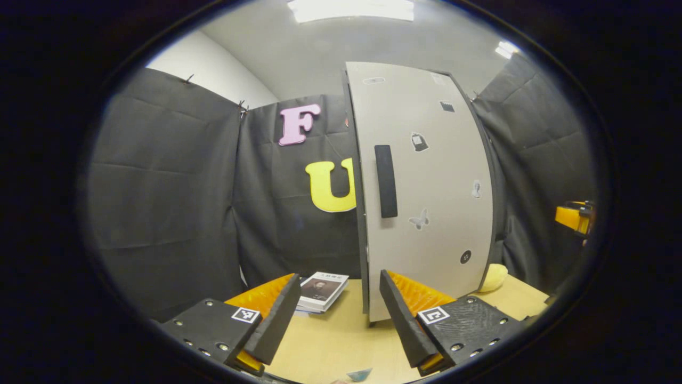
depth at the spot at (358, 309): 56.5 cm
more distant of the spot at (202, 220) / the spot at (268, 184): The spot at (268, 184)
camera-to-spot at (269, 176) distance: 105.2 cm
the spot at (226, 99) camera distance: 97.8 cm
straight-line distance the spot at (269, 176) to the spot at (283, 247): 52.7 cm
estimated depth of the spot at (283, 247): 99.7 cm
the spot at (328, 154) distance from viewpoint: 102.6 cm
